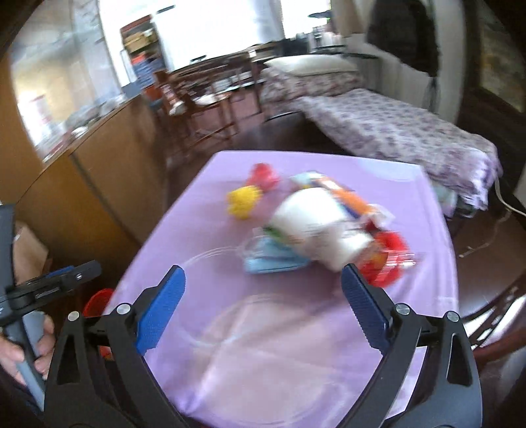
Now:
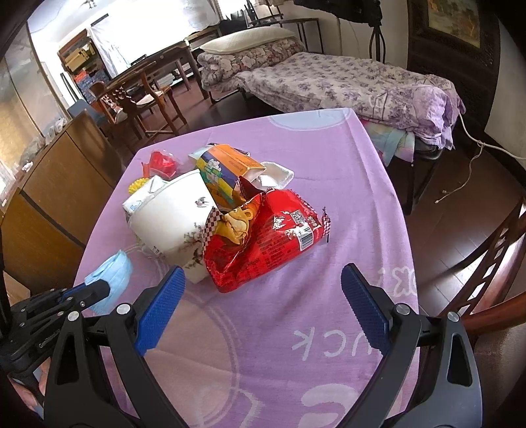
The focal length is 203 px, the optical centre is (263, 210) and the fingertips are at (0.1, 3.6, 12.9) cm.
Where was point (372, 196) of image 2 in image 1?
[434, 244]
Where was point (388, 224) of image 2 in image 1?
[444, 267]
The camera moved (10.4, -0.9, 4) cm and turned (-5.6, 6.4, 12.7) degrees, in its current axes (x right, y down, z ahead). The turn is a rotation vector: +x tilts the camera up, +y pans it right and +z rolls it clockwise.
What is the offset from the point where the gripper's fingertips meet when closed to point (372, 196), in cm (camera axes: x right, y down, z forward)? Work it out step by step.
Same point in image 1: (434, 244)
Lens distortion: too large to triangulate
Estimated depth ≈ 19.5 cm
Right of the camera ≈ 11.6 cm
Down from the camera ≈ -1.6 cm
From the fingertips = (right, down, depth) − fingertips = (11.6, -1.6, 19.5) − (0.1, 3.6, 12.9) = (11.5, -5.2, 6.6) cm
If I closed now, would that point be between the fingertips? no
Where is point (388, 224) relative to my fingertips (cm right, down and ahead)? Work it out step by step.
Same point in image 1: (444, 267)
Lens distortion: too large to triangulate
Estimated depth ≈ 17.2 cm
Right of the camera ≈ 12.2 cm
Down from the camera ≈ 1.4 cm
From the fingertips = (right, down, depth) − fingertips = (12.2, 1.4, 17.2) − (0.1, 3.6, 12.9) = (12.1, -2.2, 4.3) cm
If I closed now, would that point be between the fingertips? no
